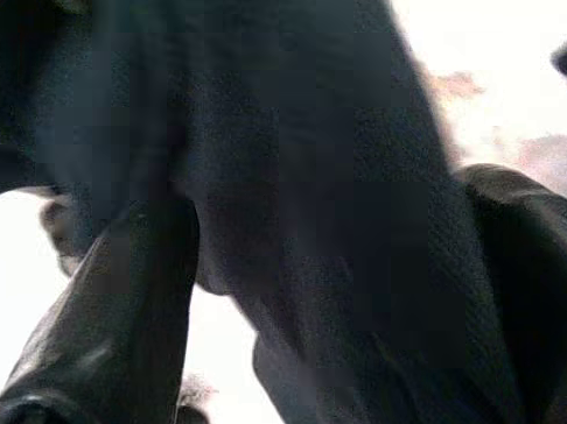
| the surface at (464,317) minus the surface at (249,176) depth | -2 centimeters |
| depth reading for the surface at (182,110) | 9 centimeters |
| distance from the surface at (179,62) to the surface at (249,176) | 2 centimeters |
